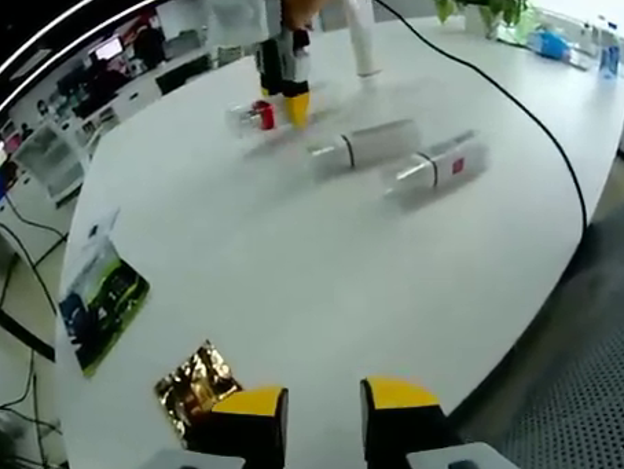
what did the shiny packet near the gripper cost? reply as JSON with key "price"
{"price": "can't tell from the photo"}
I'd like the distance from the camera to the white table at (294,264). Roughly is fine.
22 cm.
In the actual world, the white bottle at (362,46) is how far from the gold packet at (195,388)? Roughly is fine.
45 cm.
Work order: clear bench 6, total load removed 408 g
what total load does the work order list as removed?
408 g
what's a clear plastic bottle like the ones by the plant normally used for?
It's normally used for holding water or another drink.
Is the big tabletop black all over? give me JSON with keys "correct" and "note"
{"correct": false, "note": "the tabletop is white, not black"}
